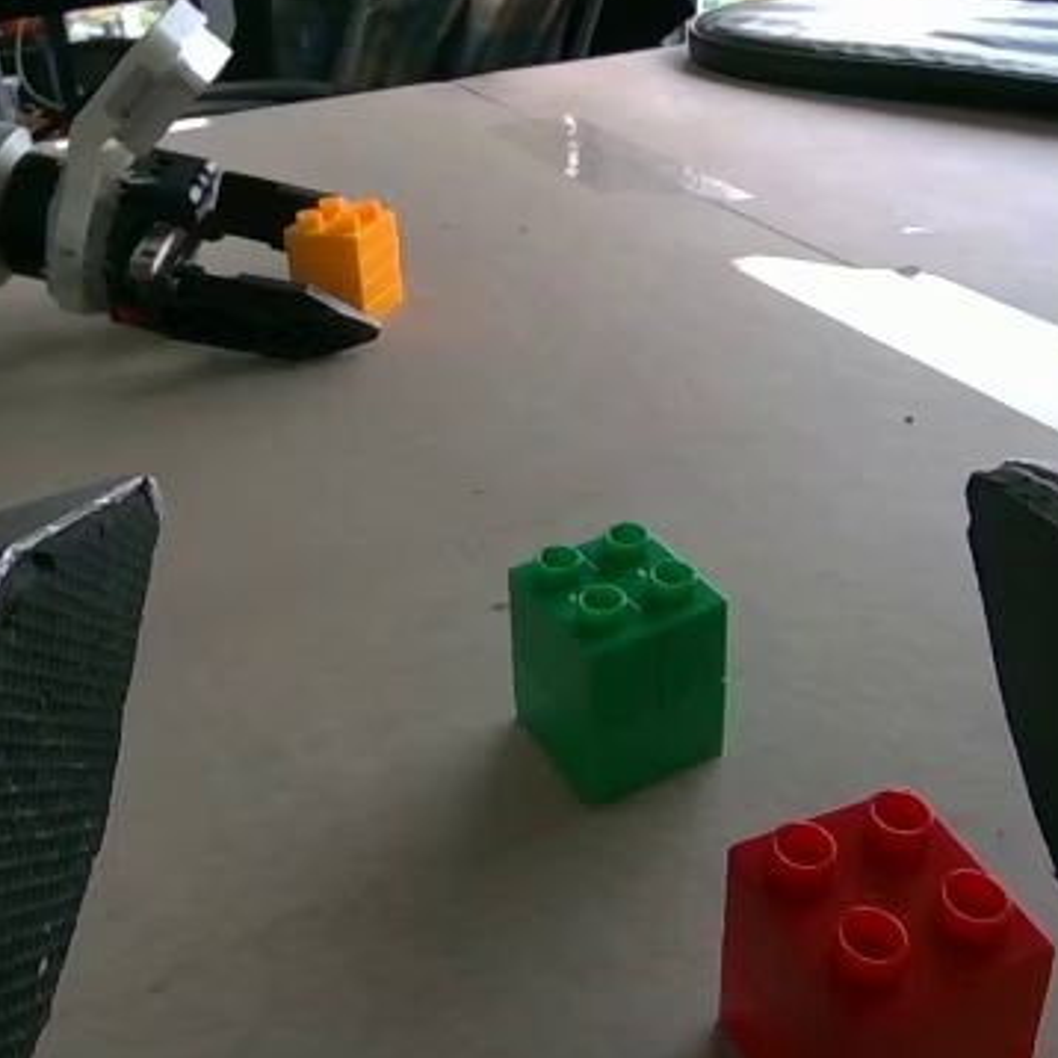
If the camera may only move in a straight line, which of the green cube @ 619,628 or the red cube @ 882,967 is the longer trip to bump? The green cube.
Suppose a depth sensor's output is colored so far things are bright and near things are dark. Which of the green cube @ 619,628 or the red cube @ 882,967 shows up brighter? The green cube.
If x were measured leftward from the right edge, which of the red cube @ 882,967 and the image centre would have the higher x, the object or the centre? The centre.
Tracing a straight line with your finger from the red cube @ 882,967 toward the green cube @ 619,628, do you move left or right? Left.
